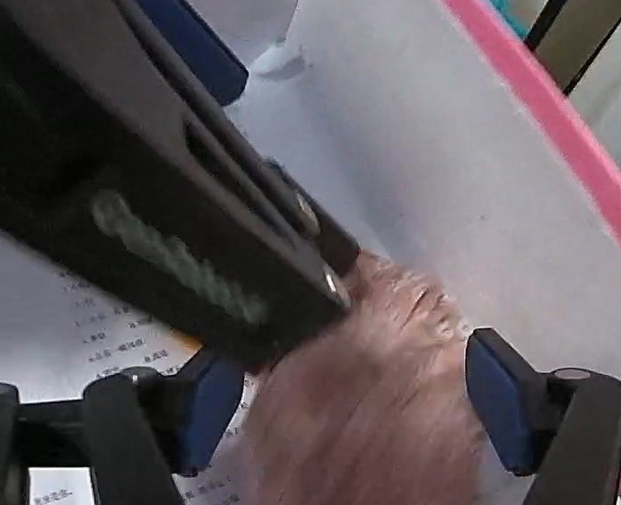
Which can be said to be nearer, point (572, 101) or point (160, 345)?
point (160, 345)

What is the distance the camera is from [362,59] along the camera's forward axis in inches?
9.24

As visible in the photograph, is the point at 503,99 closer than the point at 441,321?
Yes

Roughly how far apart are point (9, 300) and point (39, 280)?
0.01 metres

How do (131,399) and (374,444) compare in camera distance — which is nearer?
(131,399)

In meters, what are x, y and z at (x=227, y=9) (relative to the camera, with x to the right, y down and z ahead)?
(-0.032, -0.092, 0.242)

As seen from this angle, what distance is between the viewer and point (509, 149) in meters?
0.18

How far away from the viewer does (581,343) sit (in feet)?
0.58

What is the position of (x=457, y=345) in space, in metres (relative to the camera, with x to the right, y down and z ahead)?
(0.045, 0.029, 0.204)

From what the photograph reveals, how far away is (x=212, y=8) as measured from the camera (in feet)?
0.78

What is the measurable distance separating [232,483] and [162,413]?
110 mm

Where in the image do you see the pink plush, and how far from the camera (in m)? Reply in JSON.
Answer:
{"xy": [370, 449], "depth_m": 0.179}

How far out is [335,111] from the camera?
0.849ft

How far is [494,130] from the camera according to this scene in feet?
0.62

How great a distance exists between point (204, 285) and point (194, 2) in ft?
0.58

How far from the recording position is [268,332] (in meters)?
0.10

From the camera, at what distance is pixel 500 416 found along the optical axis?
11.1 cm

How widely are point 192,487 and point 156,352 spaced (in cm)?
4.7
